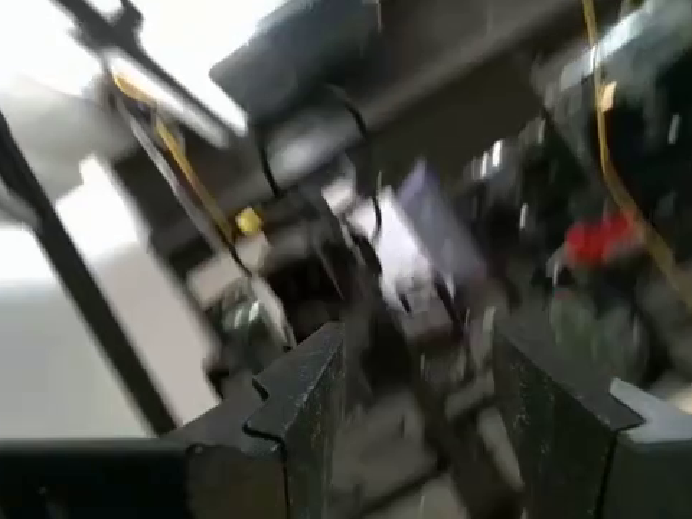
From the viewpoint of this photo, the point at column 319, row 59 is 12 feet away.
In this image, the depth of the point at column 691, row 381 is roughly 8 feet.
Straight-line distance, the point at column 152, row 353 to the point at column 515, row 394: 13 feet.
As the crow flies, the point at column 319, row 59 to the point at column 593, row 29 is 7 feet.
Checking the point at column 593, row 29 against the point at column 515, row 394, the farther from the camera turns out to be the point at column 593, row 29.
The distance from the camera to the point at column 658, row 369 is 9 feet.
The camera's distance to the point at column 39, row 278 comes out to 10 feet.
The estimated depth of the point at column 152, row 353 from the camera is 12 feet.
